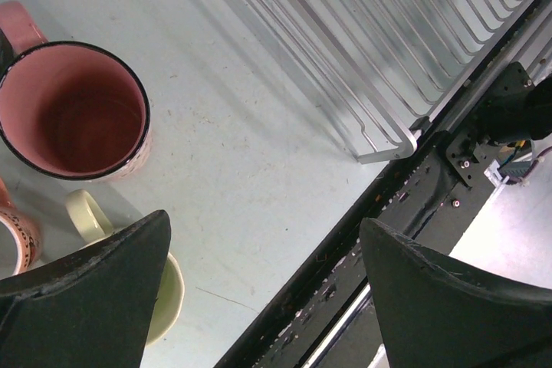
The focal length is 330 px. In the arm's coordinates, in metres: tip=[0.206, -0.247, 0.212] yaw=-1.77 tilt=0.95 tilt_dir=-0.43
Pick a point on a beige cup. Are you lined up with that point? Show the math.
Beige cup: pixel (94, 226)
Where the gripper would land if lowered vertically: (204, 209)
Gap right in the image ≈ -0.090 m
Gap up in the image ≈ -0.009 m
Image right, in the arm's axes = (cos(yaw), sin(yaw)) = (cos(-1.77), sin(-1.77)) = (-0.198, -0.980)
Image up, in the arm's axes = (-sin(yaw), cos(yaw)) = (0.980, -0.198)
Move = gap right × image right + gap up × image up = -0.090 × (-0.198, -0.980) + (-0.009) × (0.980, -0.198) = (0.009, 0.090) m
Goal = tip + move = (0.206, -0.247) + (0.009, 0.090) = (0.215, -0.157) m
Length of the move = √(0.009² + 0.090²) = 0.090 m
Lined up (within 0.02 m)? 0.090 ≥ 0.02, so no
